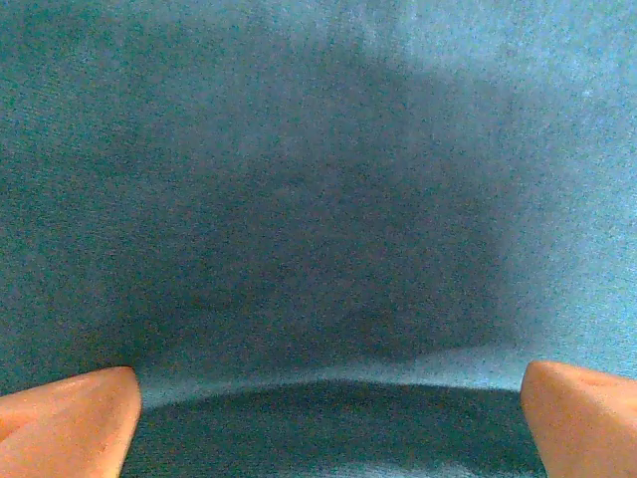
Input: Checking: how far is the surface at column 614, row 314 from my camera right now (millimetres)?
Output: 110mm
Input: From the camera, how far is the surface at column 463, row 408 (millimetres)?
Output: 115mm
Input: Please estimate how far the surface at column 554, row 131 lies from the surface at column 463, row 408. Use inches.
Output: 3.2in
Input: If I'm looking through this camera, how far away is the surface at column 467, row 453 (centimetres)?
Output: 12.0cm
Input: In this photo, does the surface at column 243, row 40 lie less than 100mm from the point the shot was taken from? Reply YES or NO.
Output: YES
